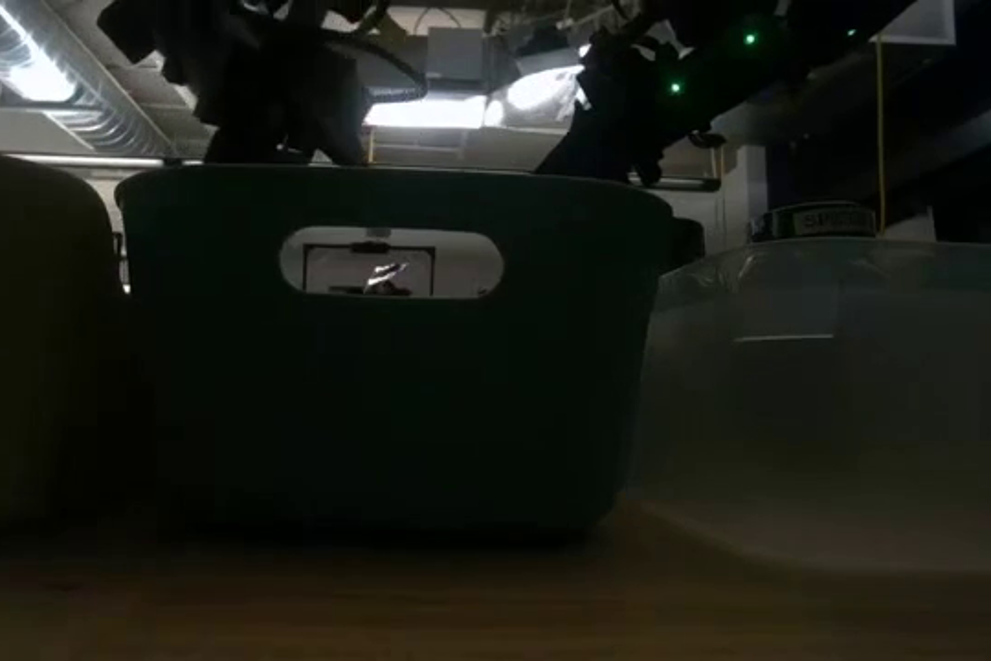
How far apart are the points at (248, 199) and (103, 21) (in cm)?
13.4
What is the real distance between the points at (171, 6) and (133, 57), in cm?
7.0
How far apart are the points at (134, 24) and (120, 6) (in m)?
0.013
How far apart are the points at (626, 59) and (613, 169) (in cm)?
9.5
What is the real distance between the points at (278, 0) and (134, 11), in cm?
8.7
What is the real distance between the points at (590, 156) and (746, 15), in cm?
15.1
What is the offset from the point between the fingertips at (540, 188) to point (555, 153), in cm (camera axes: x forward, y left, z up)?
-4.1, -0.4, 2.0
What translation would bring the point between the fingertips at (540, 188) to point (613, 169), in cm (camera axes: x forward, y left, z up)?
-0.5, -6.6, 1.6
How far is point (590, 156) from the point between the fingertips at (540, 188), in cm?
7.0
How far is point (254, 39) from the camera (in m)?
0.323
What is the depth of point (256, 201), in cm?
39.4
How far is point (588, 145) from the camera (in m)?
0.497
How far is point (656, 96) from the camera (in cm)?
47.8
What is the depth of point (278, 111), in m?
0.339
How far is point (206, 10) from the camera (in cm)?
33.1
